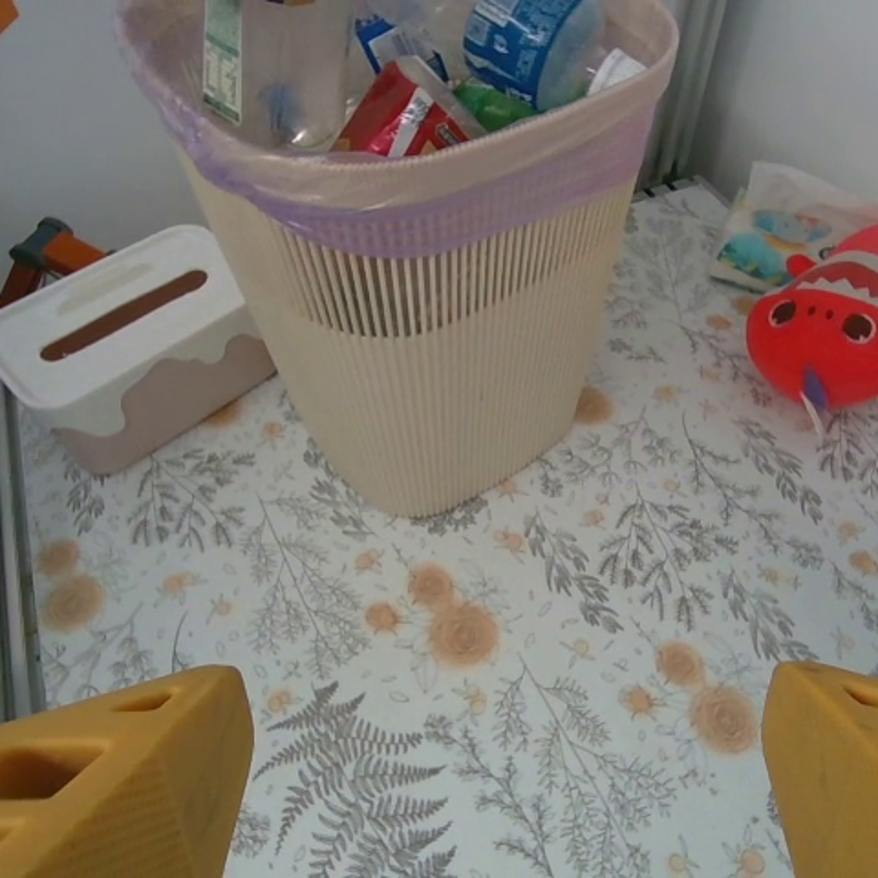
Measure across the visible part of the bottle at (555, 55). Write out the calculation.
Physical span ≈ 8.7 cm
Endpoints: (467, 55), (626, 55)
Span in pixels = 626 − 467 = 159 px
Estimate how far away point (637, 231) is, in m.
0.745
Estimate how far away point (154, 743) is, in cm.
7.1
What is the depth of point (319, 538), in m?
0.520
